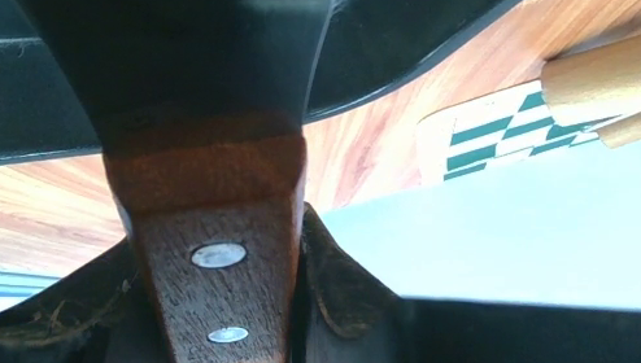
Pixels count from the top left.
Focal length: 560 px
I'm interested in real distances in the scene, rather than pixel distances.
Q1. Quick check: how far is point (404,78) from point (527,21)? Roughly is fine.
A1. 8 centimetres or so.

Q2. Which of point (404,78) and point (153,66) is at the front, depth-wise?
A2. Going with point (153,66).

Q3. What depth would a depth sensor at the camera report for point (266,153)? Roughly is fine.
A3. Roughly 7 centimetres.

